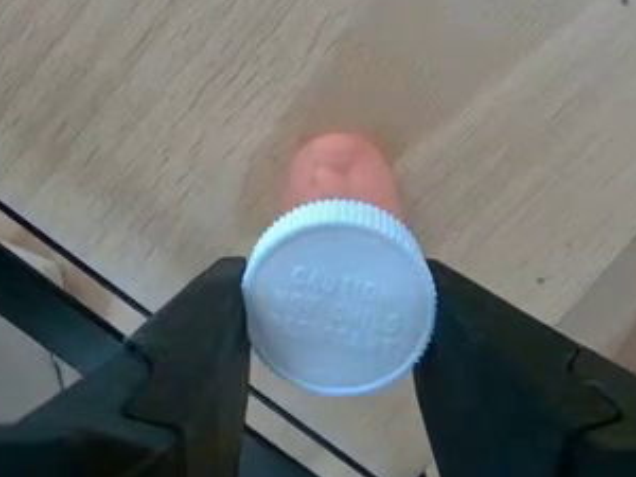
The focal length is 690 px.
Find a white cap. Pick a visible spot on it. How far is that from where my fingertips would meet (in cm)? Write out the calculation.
Where the fingertips would meet: at (341, 293), depth ≈ 11.0 cm
White cap: at (333, 295), depth ≈ 9.3 cm
Forward = object depth - fingertip depth = 9.3 - 11.0 = -1.7 cm
Right of the fingertips ≈ -0.2 cm
Down from the fingertips ≈ -0.2 cm
Distance = sqrt(forward^2 + right^2 + down^2) = sqrt((-1.7)^2 + (-0.2)^2 + (-0.2)^2) = 1.7 cm
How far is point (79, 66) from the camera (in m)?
0.151
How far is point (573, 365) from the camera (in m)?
0.071
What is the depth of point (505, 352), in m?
0.074
